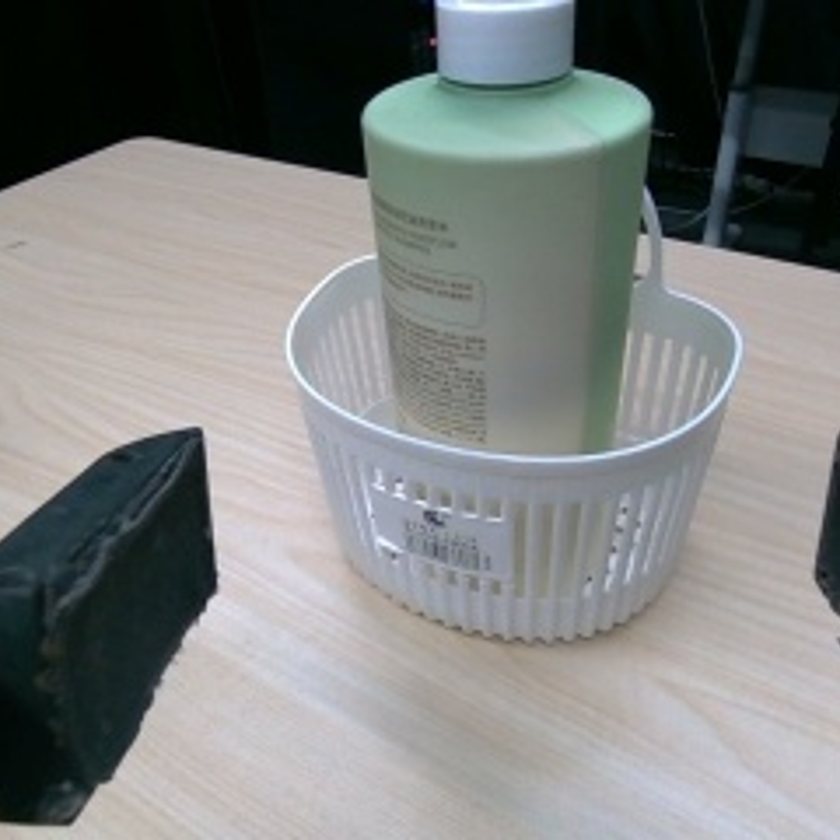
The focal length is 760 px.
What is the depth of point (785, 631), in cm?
28.7
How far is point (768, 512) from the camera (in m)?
0.33
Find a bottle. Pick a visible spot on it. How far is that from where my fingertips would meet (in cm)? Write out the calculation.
Where the fingertips would meet: at (510, 464), depth ≈ 11.2 cm
Bottle: at (505, 138), depth ≈ 18.2 cm
Ahead = object depth - fingertip depth = 18.2 - 11.2 = 7.0 cm
Right of the fingertips ≈ 0.5 cm
Down from the fingertips ≈ -7.4 cm
Total distance = sqrt(ahead^2 + right^2 + down^2) = sqrt(7.0^2 + 0.5^2 + (-7.4)^2) = 10.2 cm
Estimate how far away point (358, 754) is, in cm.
25.7
